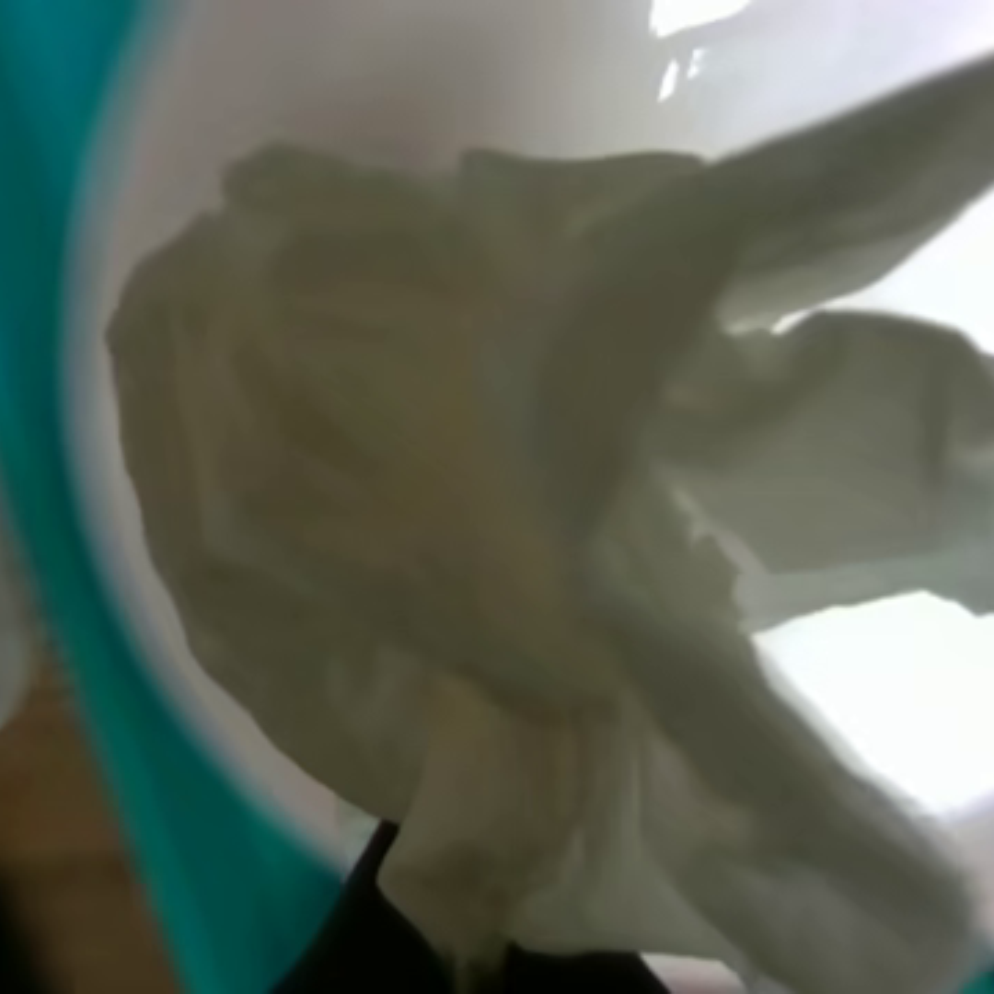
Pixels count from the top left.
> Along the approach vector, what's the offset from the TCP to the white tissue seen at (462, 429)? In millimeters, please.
35 millimeters
